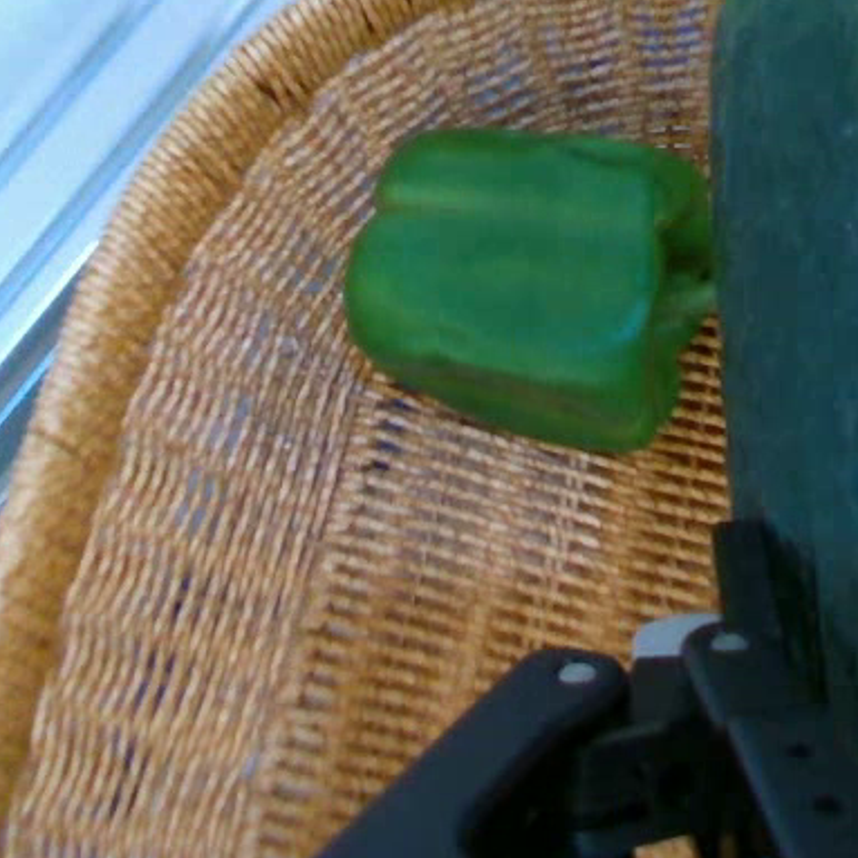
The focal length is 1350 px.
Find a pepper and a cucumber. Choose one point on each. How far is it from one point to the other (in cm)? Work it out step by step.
Pepper: at (518, 285), depth: about 29.7 cm
Cucumber: at (843, 339), depth: about 17.4 cm
Gap across the image: about 5.3 cm
Depth gap = 29.7 - 17.4 = 12.3 cm
Distance = sqrt(gap across the image^2 + depth gap^2) = sqrt(5.3^2 + 12.3^2) = 13.4 cm
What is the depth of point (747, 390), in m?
0.182
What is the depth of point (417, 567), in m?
0.345
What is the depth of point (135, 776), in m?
0.319
